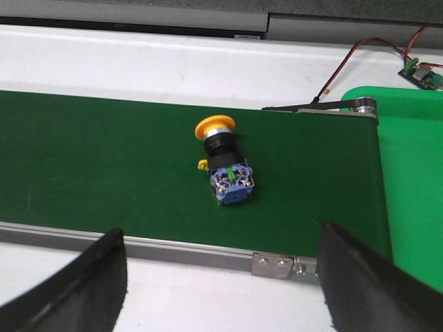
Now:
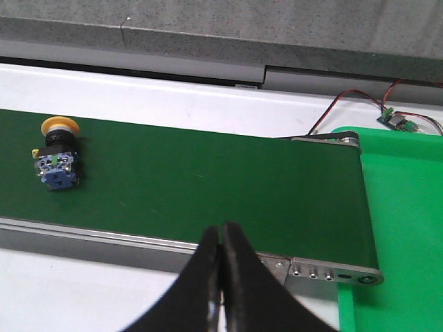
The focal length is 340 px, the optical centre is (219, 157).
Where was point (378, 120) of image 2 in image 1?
[400, 73]
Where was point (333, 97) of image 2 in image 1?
[349, 47]
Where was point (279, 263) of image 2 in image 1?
[281, 262]
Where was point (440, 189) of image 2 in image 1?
out of view
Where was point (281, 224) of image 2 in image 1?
[284, 218]
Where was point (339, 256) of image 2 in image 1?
hidden
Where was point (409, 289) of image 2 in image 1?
[425, 276]
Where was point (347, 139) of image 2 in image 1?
[362, 108]
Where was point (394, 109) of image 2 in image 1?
[419, 60]
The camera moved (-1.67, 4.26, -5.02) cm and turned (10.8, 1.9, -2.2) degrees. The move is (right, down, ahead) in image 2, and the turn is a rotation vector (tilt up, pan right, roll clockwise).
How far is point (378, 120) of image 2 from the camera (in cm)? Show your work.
In image 1: (400, 73)
Lens distortion: small
With the camera's turn undone = (400, 73) rotated by (-10.8, -1.9, 2.2) degrees = (383, 146)
Shift in y = 146 − 120 = 26 px
Pixels from centre = 146 − 157 = -11 px
Depth = (focal length × move down − pixels from centre × move ahead) / shift = (340 × 4.26 − (-11) × (-5.02)) / 26 = (1448.4 − 55.22) / 26 = 1393.18 / 26 = 53.6 cm
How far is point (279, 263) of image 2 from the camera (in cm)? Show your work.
In image 1: (281, 262)
Lens distortion: small
With the camera's turn undone = (281, 262) rotated by (-10.8, -1.9, 2.2) degrees = (268, 339)
Shift in y = 339 − 263 = 76 px
Pixels from centre = 339 − 157 = 182 px
Depth = (focal length × move down − pixels from centre × move ahead) / shift = (340 × 4.26 − 182 × (-5.02)) / 76 = (1448.4 − (-913.64)) / 76 = 2362.04 / 76 = 31.1 cm
